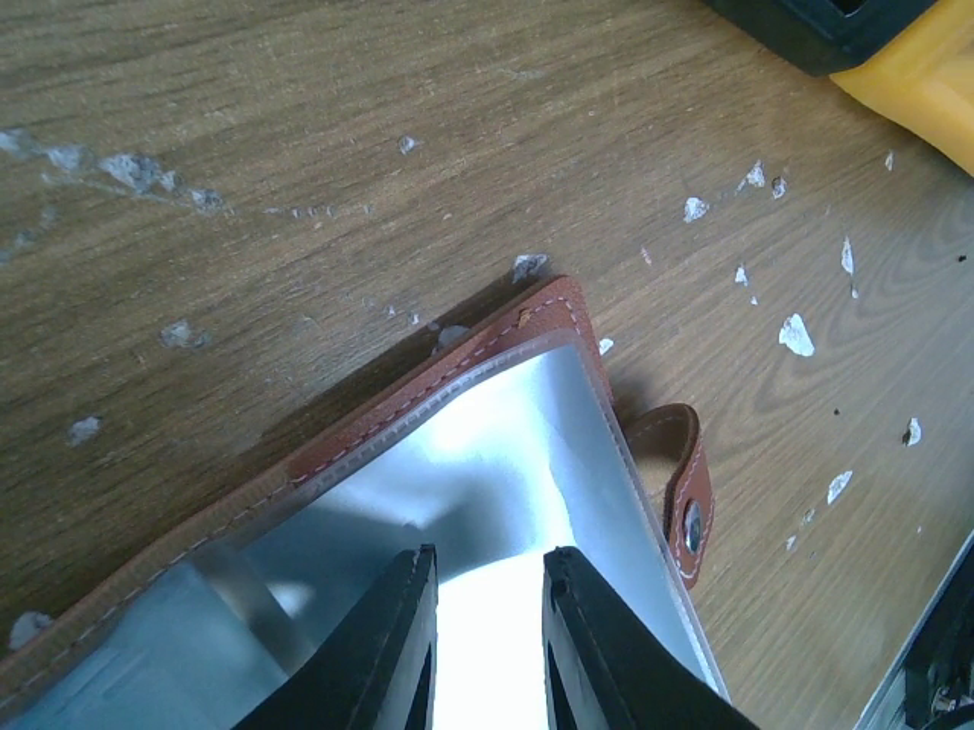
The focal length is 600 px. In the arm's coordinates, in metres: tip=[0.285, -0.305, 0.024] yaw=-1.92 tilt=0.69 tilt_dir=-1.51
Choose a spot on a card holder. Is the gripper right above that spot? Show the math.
Card holder: pixel (525, 441)
Spot straight below the gripper: (467, 570)
Offset right in the picture ≈ 0.010 m
Offset up in the picture ≈ 0.022 m
Picture right, in the arm's axes = (cos(yaw), sin(yaw)) = (cos(-1.92), sin(-1.92)) = (-0.342, -0.940)
Picture up, in the arm's axes = (-sin(yaw), cos(yaw)) = (0.940, -0.342)
Move = offset right · picture right + offset up · picture up = 0.010 · (-0.342, -0.940) + 0.022 · (0.940, -0.342) = (0.017, -0.017) m
Target = tip + move = (0.285, -0.305) + (0.017, -0.017) = (0.302, -0.322) m
Length of the move = √(0.017² + (-0.017)²) = 0.024 m
Lined up (within 0.02 m)? 0.024 ≥ 0.02, so no
